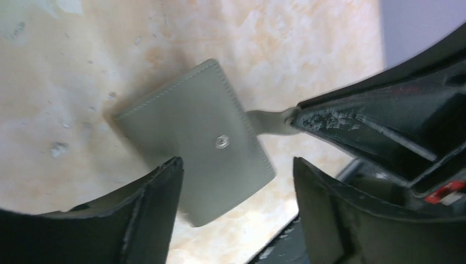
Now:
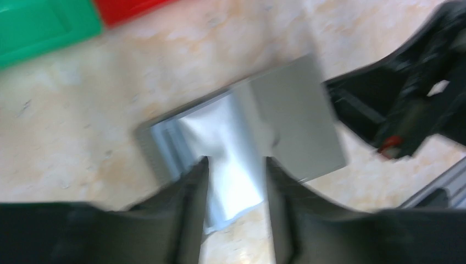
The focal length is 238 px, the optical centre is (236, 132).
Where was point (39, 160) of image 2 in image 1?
[36, 93]
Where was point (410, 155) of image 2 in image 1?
moved
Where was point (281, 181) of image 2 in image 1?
on the gripper
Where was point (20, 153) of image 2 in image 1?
[13, 83]
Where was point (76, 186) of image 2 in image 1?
[78, 127]
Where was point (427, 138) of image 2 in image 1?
moved
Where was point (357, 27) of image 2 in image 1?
[315, 10]
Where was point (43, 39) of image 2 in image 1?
out of view
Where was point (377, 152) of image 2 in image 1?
moved
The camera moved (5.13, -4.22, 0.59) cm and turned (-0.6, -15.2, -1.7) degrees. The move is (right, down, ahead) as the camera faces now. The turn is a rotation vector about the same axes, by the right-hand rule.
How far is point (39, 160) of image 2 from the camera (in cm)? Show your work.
Same point in image 1: (36, 93)
Lens distortion: small
With the camera's turn undone = (36, 93) rotated by (0.6, 15.2, 1.7) degrees = (127, 93)
Disparity in x = 127 - 39 = 88 px
Pixels from centre = 127 - 236 = -109 px
Depth = (focal length * move right - pixels from centre * move ahead) / disparity = (238 * 5.13 - (-109) * 0.59) / 88 = (1220.94 - (-64.31)) / 88 = 1285.25 / 88 = 14.6 cm
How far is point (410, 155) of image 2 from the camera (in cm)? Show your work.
Same point in image 1: it moved, so can't triangulate
Depth ≈ 15.5 cm
